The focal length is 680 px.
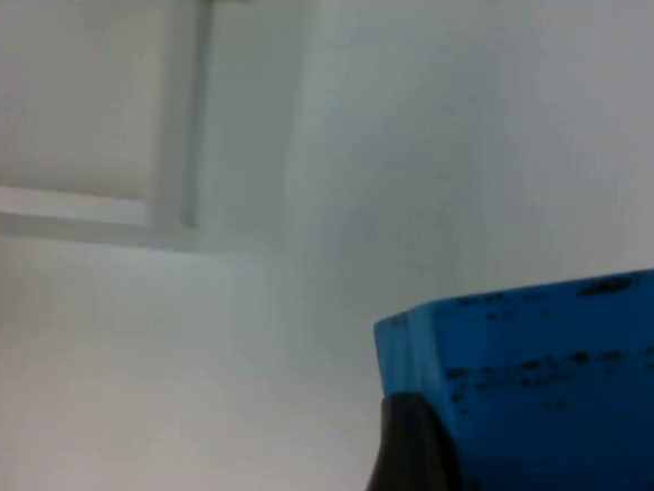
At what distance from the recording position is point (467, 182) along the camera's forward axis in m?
0.37

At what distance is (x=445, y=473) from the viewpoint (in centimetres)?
9.2

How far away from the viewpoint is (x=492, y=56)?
15.21 inches

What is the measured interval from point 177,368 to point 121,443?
0.146 feet

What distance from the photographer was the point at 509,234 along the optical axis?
1.168 ft

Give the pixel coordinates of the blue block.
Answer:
(549,364)

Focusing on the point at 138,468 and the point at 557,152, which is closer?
the point at 138,468

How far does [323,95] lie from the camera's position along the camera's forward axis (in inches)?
15.18

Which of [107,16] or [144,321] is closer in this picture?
[144,321]

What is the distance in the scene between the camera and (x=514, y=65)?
38.4cm

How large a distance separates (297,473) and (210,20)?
0.26 meters

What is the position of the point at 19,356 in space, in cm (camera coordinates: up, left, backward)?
(-5.7, 15.9, -35.4)

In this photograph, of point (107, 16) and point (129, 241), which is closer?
point (129, 241)

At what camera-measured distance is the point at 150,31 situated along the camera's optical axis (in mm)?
405

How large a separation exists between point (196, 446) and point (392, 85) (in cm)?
22.0

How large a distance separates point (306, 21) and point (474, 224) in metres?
0.15

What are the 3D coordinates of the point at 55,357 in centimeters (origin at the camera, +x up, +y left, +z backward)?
(-5.8, 14.0, -35.2)

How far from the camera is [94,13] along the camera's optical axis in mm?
416
